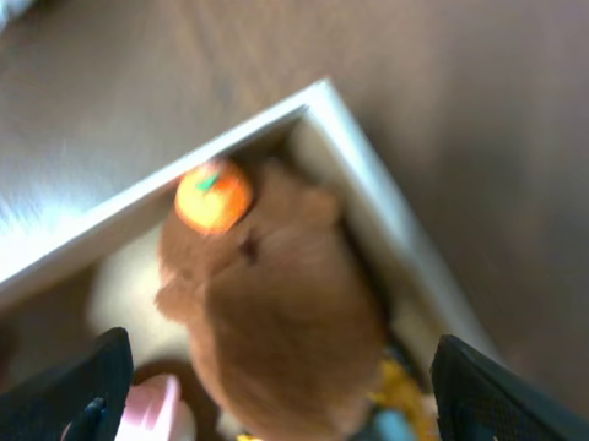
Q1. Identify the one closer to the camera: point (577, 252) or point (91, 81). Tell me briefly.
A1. In the comparison between point (577, 252) and point (91, 81), the closer to the camera is point (91, 81).

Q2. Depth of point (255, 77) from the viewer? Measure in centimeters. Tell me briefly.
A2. The camera is separated from point (255, 77) by 22.3 centimeters.

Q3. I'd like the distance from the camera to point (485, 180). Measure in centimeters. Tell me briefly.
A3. In camera coordinates, point (485, 180) has a depth of 24.7 centimeters.

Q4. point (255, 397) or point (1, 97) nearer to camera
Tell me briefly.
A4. Of point (255, 397) and point (1, 97), the camera is closer to point (255, 397).

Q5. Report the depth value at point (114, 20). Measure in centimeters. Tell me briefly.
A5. The range from the camera to point (114, 20) is 21.1 centimeters.

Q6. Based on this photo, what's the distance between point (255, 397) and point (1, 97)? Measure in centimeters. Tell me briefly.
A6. The segment joining point (255, 397) and point (1, 97) has a length of 19.8 centimeters.

